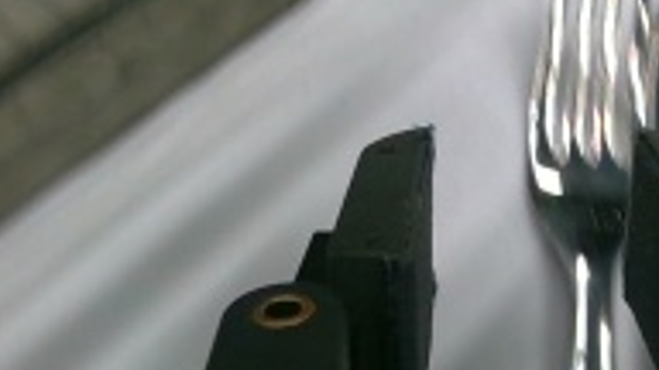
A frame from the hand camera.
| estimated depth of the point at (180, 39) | 15.1 centimeters |
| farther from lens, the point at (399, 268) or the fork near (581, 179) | the fork near (581, 179) |
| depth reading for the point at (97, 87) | 14.4 centimeters |
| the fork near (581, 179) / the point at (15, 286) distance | 10.6 centimeters |
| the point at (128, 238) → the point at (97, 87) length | 2.9 centimeters |
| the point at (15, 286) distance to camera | 14.7 centimeters |
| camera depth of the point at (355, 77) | 16.2 centimeters |
